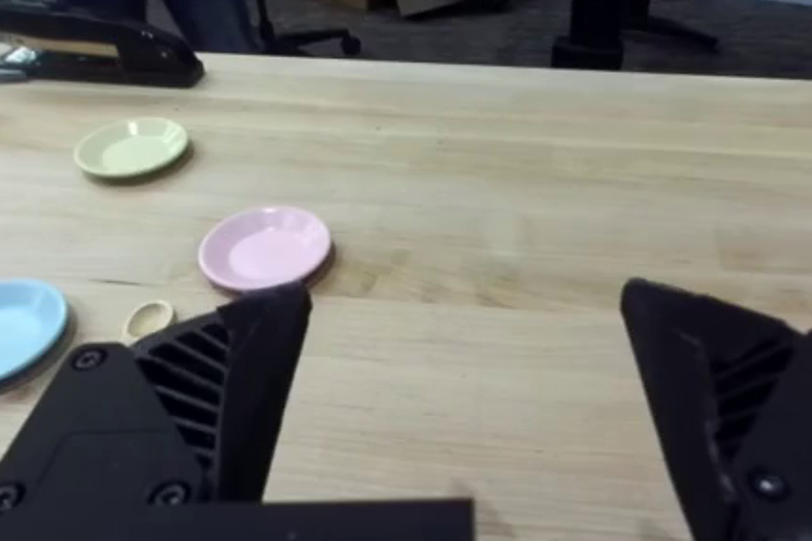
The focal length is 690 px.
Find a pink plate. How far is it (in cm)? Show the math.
Location: (264, 249)
Opposite edges: (200, 260), (329, 234)
Size in pixels = √((329 − 200)² + (260 − 234)²) = 132 px
True size ≈ 7.7 cm
Distance from the camera = focal length × true size ÷ size in pixels = 690 × 7.7 ÷ 132 = 40.2 cm
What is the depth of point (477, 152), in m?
0.529
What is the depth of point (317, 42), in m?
2.704
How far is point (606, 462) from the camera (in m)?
0.323
